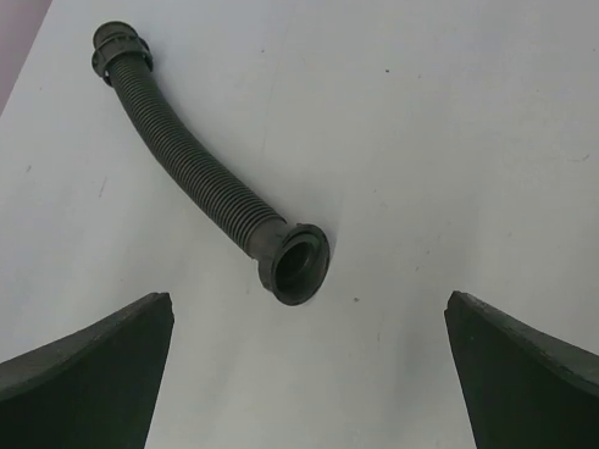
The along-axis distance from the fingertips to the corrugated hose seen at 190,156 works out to 28.3 cm.
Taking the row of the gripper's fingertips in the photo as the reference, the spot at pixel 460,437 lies below it.
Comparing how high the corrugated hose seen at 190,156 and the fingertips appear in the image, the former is higher.
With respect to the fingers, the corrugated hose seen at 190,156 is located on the left.
